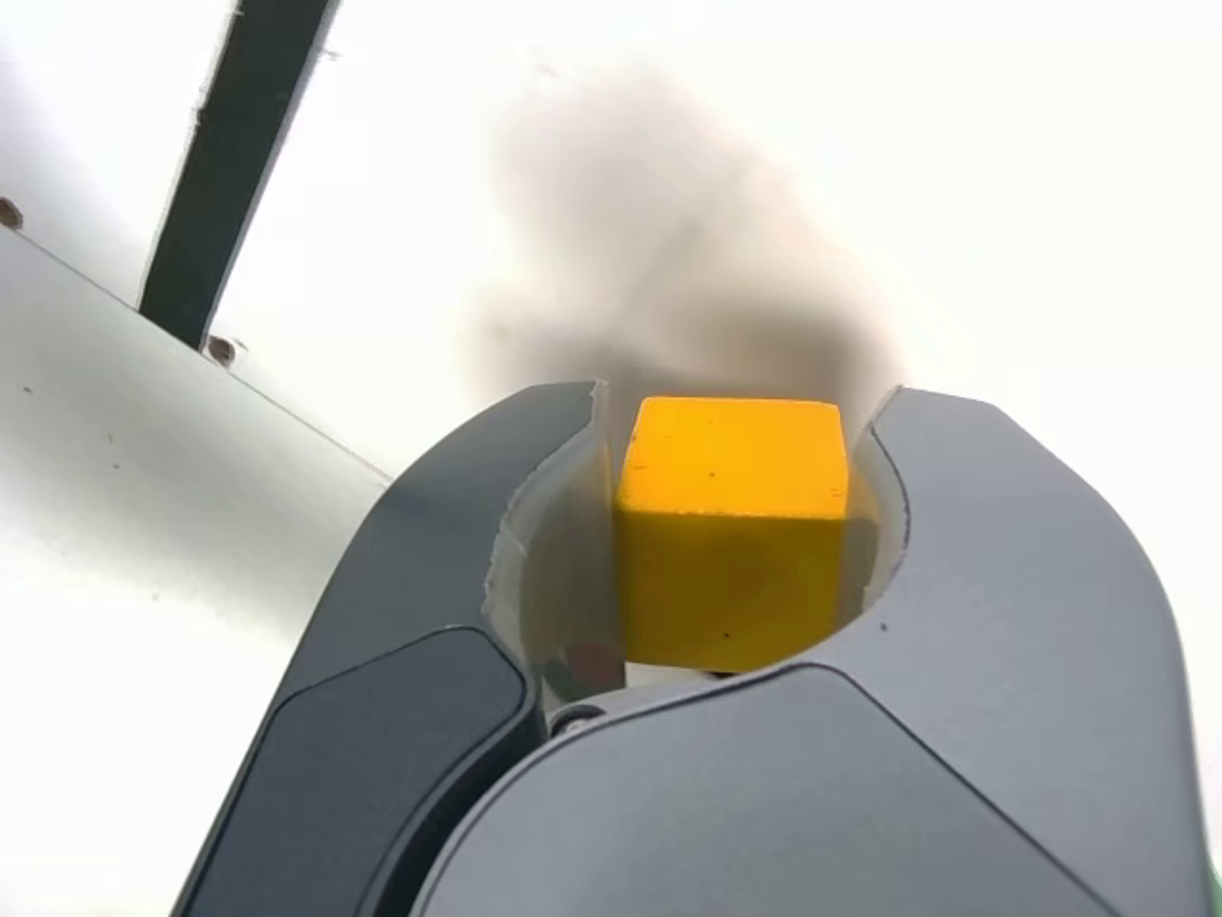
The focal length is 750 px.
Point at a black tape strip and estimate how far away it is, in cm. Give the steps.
Pixel: (239, 155)
Endpoints: (190, 147), (267, 175)
Apparent size = sqrt((267 - 190)^2 + (175 - 147)^2) = 82 px
Real size ≈ 2.0 cm
Depth = focal length * real size / apparent size = 750 * 2.0 / 82 = 18.3 cm
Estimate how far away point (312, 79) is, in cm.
17.0
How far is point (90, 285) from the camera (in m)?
0.207
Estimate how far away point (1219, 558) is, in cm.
19.8
